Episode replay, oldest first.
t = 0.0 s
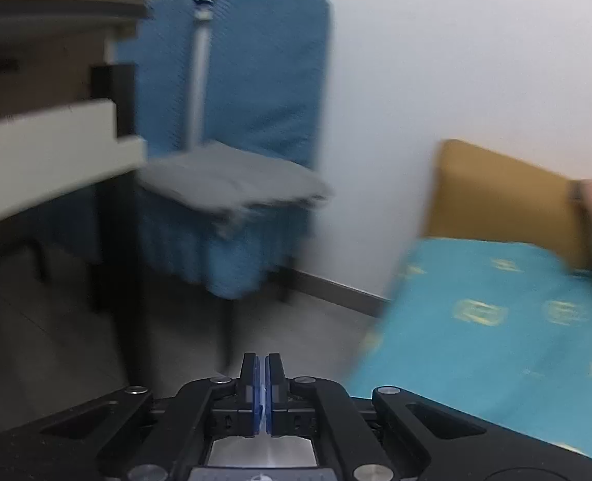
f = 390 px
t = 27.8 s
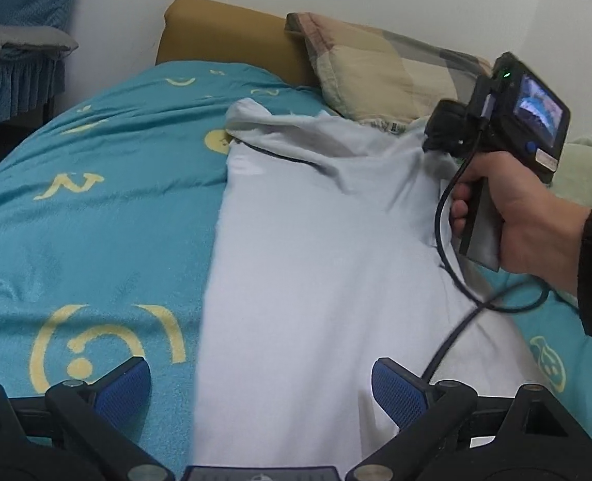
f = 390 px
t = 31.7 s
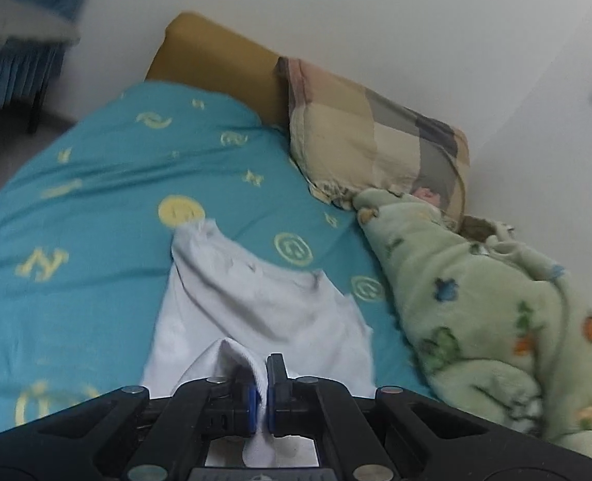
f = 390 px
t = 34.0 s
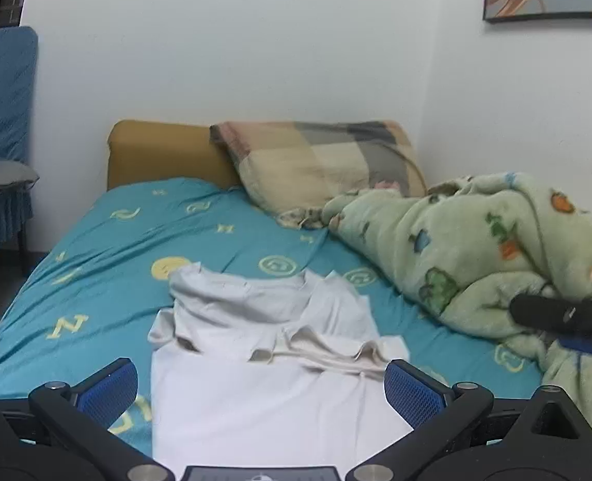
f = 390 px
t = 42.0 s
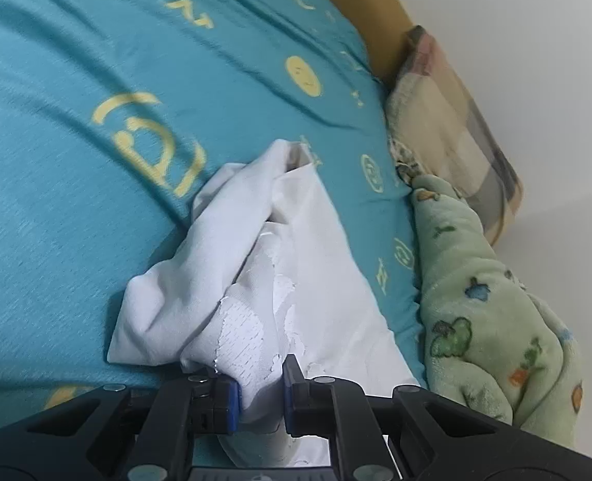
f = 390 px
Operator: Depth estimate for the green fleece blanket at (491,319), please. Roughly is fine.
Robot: 0.55 metres
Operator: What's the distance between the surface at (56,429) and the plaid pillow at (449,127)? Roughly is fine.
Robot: 1.02 metres
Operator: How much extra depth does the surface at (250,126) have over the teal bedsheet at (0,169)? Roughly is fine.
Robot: 0.18 metres
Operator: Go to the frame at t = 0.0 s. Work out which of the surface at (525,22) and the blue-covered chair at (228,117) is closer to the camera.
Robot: The surface at (525,22)
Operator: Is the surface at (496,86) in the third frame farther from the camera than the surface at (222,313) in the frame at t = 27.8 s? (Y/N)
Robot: Y
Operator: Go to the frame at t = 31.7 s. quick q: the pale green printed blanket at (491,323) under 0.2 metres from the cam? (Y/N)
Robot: N
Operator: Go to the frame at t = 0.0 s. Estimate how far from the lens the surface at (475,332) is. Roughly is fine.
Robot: 0.45 metres
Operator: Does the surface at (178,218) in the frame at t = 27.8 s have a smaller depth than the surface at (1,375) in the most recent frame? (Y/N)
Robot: N
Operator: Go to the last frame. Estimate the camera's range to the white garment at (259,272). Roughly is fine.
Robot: 0.16 metres
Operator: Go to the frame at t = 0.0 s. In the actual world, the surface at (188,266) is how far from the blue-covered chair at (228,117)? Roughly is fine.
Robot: 0.50 metres
